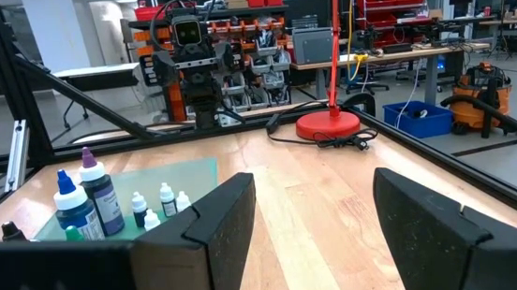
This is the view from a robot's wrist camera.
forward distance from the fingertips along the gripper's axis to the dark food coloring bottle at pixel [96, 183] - 22.0 cm
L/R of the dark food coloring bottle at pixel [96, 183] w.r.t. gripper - left
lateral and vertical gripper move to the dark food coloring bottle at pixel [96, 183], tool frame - 24.1 cm left and 13.5 cm down
